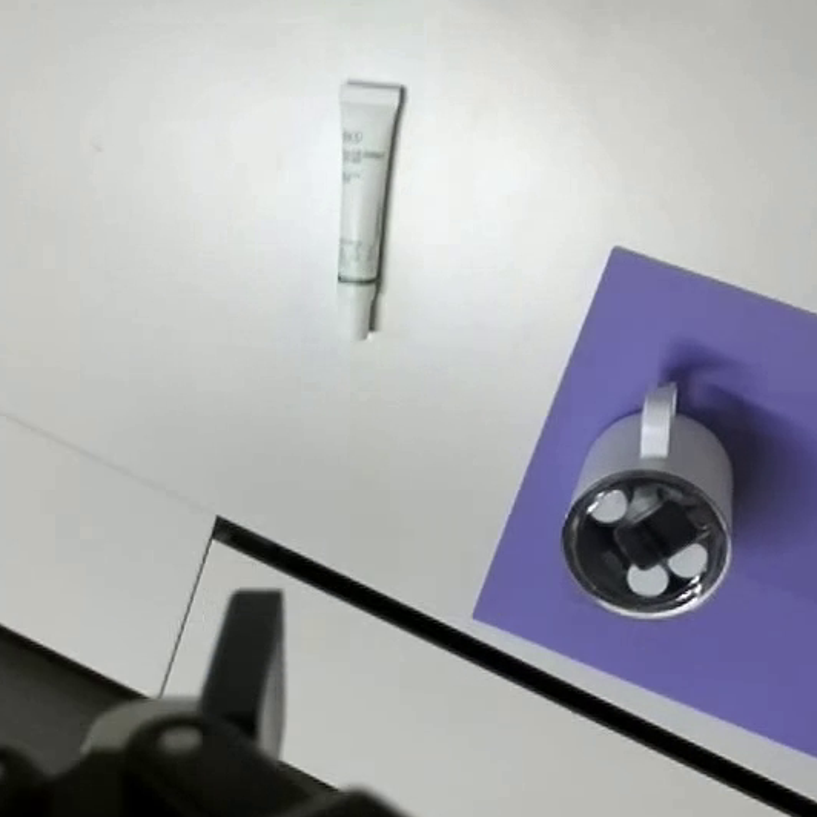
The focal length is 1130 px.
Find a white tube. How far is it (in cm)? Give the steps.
Position in the image: (370, 100)
Edges: (343, 315), (373, 85)
Size in the image = sqrt((373 - 343)**2 + (315 - 85)**2) = 232 px
Actual size ~ 13.1 cm
Distance from the camera = focal length * actual size / size in the image = 1130 * 13.1 / 232 = 63.8 cm
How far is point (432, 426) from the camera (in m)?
0.696
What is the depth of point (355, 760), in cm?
82.4
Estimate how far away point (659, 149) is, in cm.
59.2
